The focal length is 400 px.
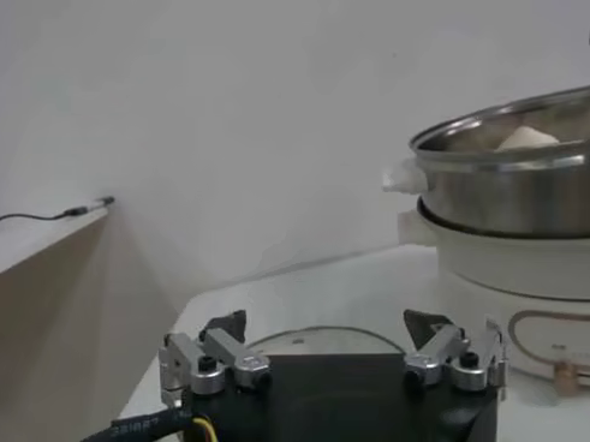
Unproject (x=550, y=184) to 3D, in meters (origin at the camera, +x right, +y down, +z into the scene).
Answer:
(0.186, -0.027, 0.283)

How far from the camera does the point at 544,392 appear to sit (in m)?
0.334

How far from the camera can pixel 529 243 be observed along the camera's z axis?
0.992ft

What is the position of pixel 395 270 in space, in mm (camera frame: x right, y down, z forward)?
(166, 82, 645)

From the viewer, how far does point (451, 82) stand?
658mm

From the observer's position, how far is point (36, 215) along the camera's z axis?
743 millimetres

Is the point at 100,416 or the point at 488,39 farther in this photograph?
the point at 100,416

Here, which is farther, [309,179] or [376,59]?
[309,179]

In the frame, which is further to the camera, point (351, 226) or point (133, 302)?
point (133, 302)

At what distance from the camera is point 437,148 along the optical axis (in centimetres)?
47.5

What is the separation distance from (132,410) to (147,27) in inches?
22.88

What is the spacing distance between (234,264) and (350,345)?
0.354 meters

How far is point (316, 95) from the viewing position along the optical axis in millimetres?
676

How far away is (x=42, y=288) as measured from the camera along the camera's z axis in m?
0.806

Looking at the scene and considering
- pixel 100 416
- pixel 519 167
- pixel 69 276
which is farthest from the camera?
pixel 100 416

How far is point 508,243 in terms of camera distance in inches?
12.39

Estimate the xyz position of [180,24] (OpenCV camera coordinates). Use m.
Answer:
(-0.187, -0.322, 0.656)

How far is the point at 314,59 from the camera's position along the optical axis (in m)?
0.660

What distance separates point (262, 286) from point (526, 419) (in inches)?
19.02

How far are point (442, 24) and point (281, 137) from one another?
0.317 m

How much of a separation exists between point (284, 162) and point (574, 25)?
1.691ft

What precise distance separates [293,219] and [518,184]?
474 mm

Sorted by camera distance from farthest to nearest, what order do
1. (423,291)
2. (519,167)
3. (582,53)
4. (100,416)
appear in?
(100,416) > (582,53) > (423,291) > (519,167)
